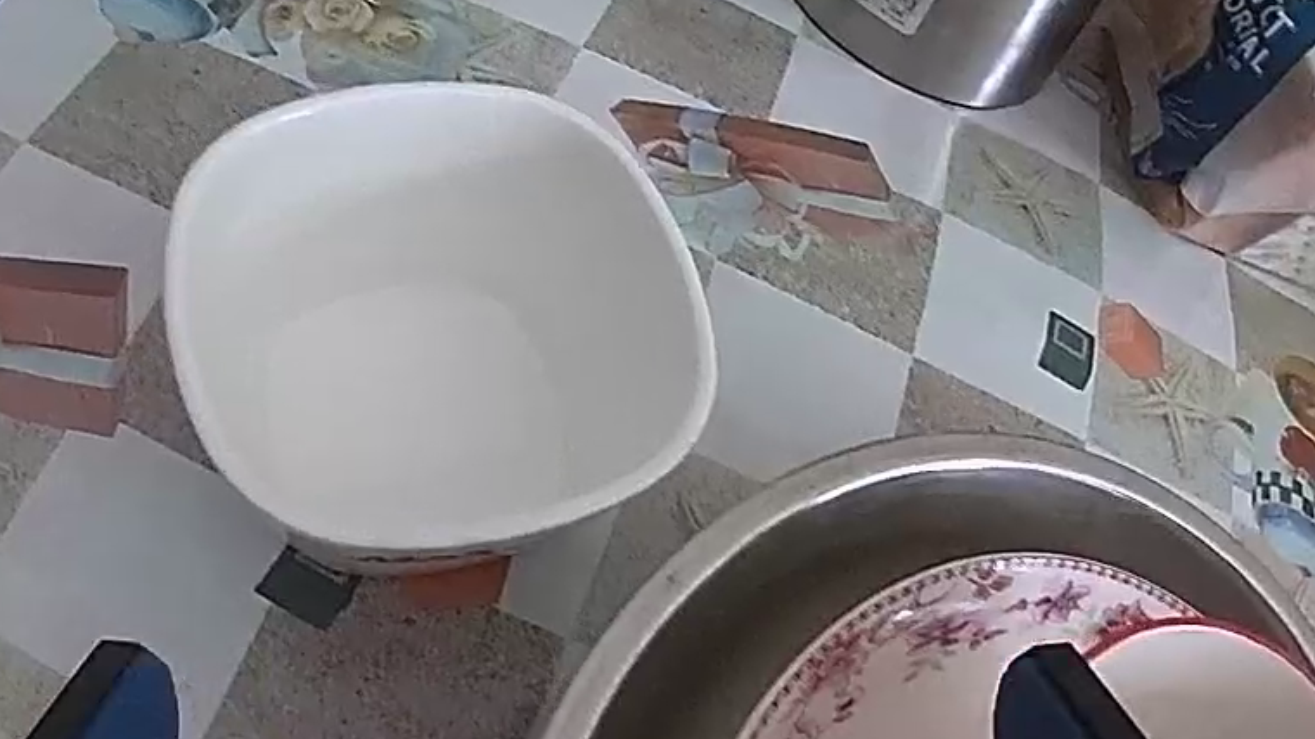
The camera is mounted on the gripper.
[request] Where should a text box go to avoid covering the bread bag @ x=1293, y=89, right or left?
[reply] left
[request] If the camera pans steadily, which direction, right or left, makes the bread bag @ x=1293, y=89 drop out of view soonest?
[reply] left
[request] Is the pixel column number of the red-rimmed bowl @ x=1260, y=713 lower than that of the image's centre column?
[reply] no
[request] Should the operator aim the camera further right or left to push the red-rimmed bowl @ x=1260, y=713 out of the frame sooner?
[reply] left
